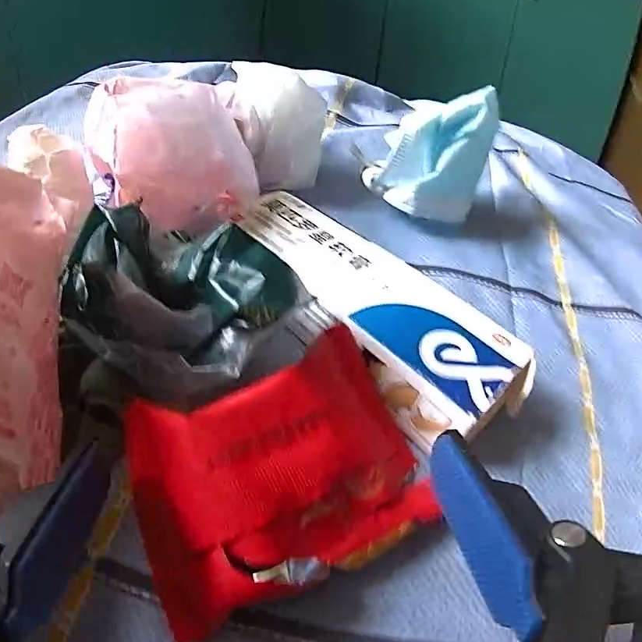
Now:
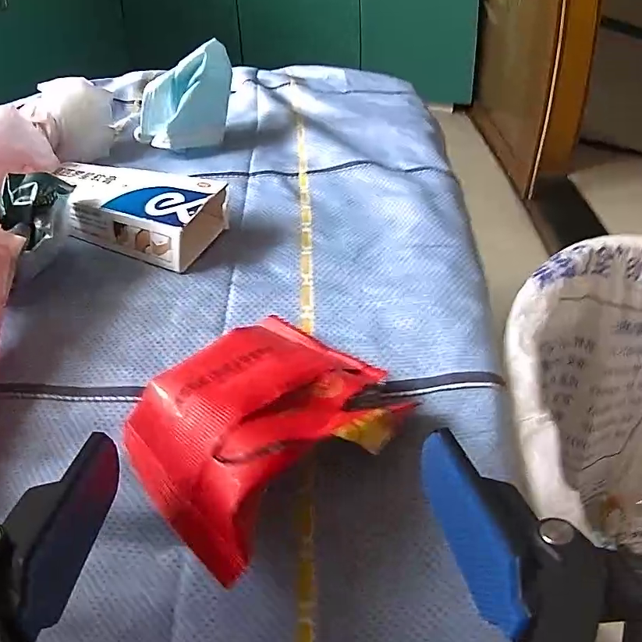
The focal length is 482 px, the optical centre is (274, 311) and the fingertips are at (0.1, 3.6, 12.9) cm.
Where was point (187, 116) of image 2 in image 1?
[445, 180]
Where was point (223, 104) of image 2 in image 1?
[480, 171]
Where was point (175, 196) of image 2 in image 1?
[462, 345]
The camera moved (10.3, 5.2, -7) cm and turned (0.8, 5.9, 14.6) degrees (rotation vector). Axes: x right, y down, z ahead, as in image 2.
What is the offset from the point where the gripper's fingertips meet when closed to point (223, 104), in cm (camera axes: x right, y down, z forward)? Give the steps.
Match in image 1: (480, 171)
Lens distortion: too large to triangulate
Depth by eye ≈ 32.2 cm
Right of the camera ≈ -3.7 cm
Down from the camera ≈ -14.9 cm
Offset = (right, down, depth) − fingertips = (-3.7, -14.9, 32.2) − (0.1, 3.6, 12.9) = (-3.8, -18.5, 19.3) cm
Between the fingers? no
